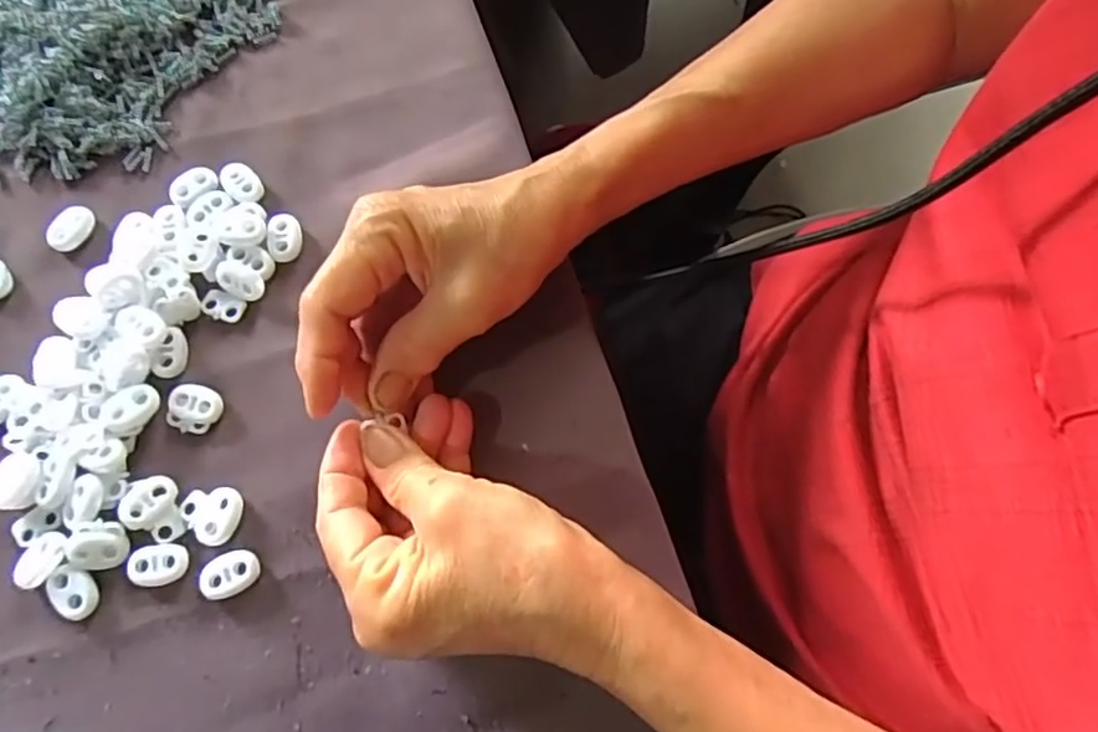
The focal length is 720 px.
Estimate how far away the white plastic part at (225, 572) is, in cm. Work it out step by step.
Edges: (199, 590), (259, 560)
Real size ≈ 2.6 cm
Size in pixels = √((259 - 199)² + (590 - 560)²) = 67 px
Distance from the camera = focal length · real size / size in pixels = 720 · 2.6 / 67 = 27.9 cm
